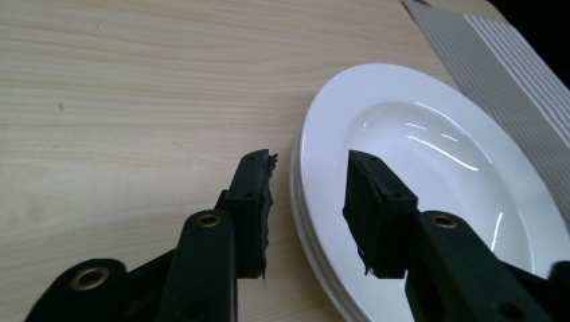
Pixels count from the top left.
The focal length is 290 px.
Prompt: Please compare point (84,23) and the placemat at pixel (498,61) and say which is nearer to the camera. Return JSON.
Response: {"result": "point (84,23)"}

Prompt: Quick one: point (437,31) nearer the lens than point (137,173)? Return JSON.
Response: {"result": false}

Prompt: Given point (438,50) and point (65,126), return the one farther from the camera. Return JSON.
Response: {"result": "point (438,50)"}

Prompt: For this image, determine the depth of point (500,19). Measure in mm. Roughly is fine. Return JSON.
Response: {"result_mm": 567}

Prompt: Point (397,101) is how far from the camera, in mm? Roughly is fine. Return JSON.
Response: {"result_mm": 237}

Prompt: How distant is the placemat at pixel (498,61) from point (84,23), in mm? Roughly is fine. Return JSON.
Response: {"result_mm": 549}

